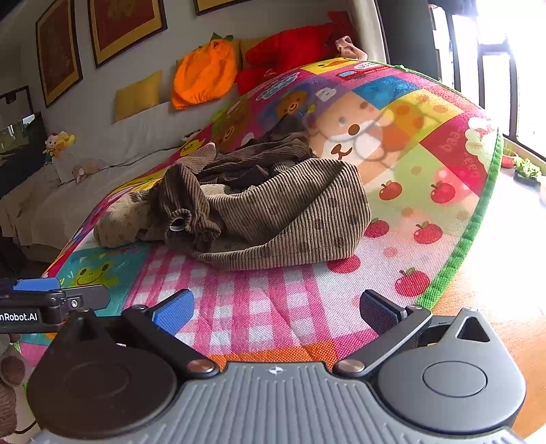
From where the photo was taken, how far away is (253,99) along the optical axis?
681mm

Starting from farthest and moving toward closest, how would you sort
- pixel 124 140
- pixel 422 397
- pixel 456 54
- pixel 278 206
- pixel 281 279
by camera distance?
pixel 456 54 → pixel 124 140 → pixel 278 206 → pixel 281 279 → pixel 422 397

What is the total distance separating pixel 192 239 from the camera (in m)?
0.246

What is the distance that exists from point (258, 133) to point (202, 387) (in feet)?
1.920

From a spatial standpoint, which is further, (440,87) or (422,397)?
(440,87)

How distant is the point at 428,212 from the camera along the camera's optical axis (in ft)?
0.760

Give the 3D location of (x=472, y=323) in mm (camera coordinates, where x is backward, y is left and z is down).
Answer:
(-71, -74, 34)

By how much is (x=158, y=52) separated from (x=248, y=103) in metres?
1.059

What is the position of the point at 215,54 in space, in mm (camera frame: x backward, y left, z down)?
(-1032, 307, -896)

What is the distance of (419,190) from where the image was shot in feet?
0.832

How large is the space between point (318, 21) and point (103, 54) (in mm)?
1446

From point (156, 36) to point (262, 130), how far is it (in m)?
1.295

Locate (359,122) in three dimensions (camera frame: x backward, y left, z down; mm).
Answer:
(-362, -131, -173)

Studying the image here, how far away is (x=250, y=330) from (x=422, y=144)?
0.292 m

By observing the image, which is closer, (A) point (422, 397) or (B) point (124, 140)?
(A) point (422, 397)

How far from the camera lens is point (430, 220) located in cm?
22.3

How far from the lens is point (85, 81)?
4.146 feet

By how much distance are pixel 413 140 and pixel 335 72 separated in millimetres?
335

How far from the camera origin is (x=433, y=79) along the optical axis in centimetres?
33.6

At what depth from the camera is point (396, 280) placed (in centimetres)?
19.2

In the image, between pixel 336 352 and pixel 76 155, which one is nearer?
pixel 336 352

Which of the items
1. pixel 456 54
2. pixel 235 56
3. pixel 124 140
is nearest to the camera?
pixel 235 56

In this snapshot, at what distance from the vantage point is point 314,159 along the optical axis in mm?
271
